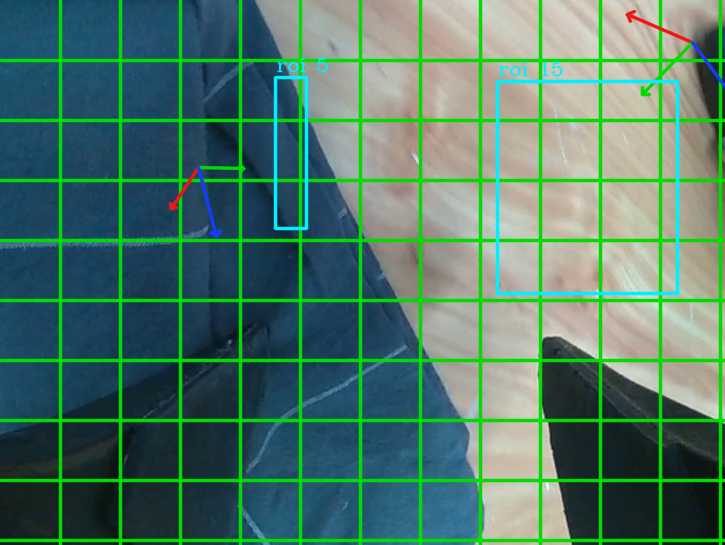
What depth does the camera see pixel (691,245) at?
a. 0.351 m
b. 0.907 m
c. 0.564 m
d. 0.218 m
d
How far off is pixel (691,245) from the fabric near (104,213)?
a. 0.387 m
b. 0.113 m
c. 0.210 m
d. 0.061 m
c
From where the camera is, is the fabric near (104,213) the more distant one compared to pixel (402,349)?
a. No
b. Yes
a
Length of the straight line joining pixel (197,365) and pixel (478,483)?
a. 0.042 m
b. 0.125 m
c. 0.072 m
b
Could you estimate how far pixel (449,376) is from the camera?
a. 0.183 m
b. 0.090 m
a
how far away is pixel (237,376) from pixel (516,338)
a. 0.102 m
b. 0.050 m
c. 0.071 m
a
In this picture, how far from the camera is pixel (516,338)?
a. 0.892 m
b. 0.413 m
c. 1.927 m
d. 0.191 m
d
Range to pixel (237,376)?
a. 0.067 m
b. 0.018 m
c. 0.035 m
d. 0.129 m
d
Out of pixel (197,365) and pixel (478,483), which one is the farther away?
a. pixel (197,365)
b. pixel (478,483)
b
